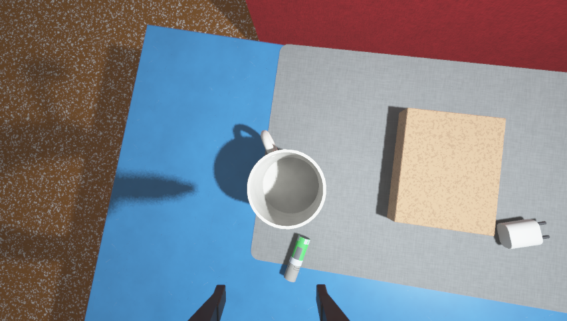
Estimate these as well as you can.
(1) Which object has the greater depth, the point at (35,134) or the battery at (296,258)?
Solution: The point at (35,134) is deeper.
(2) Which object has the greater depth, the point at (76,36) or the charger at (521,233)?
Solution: The point at (76,36) is deeper.
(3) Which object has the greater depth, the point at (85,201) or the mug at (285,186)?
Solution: The point at (85,201) is deeper.
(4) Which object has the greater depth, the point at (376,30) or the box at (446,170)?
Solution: The point at (376,30) is deeper.
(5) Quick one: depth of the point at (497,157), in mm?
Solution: About 355 mm from the camera.
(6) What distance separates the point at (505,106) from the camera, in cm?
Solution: Looks like 39.0 cm.
